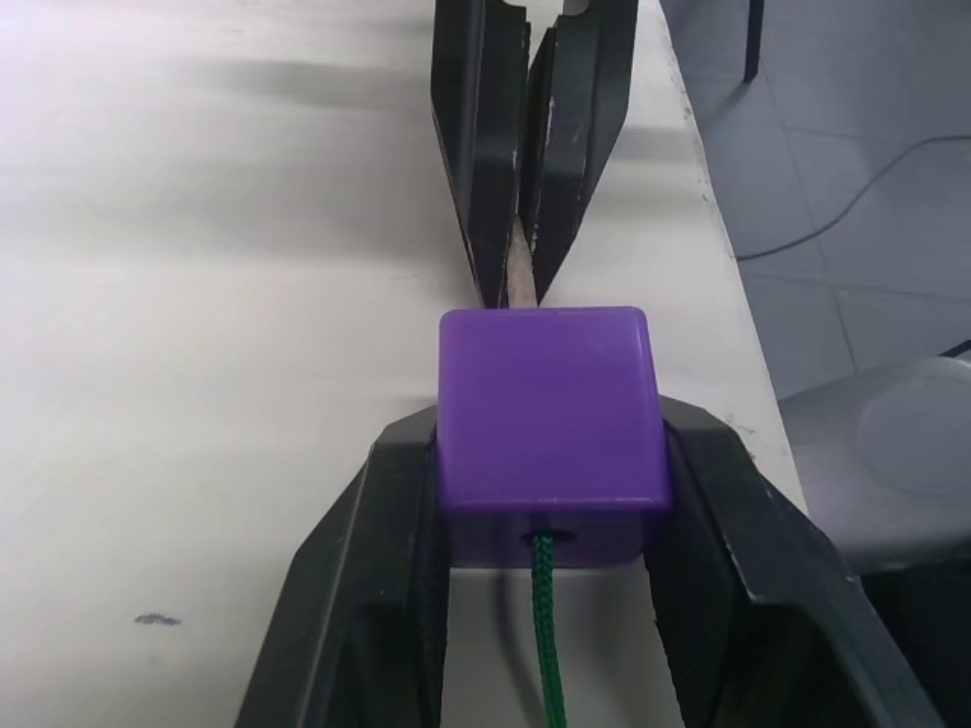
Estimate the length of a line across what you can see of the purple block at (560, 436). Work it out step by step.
Physical span ≈ 2.8 cm
Endpoints: (437, 438), (663, 435)
Span in pixels = √((663 − 437)² + (438 − 435)²) = 226 px
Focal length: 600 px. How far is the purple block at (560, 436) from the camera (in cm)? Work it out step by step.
Depth = focal length × physical span / span in pixels = 600 × 2.8 / 226 = 7.4 cm
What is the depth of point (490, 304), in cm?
10.7
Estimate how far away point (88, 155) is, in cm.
13.3
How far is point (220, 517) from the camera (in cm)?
9.4
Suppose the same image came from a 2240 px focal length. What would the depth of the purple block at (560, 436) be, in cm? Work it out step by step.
Depth = focal length × physical span / span in pixels = 2240 × 2.8 / 226 = 27.8 cm
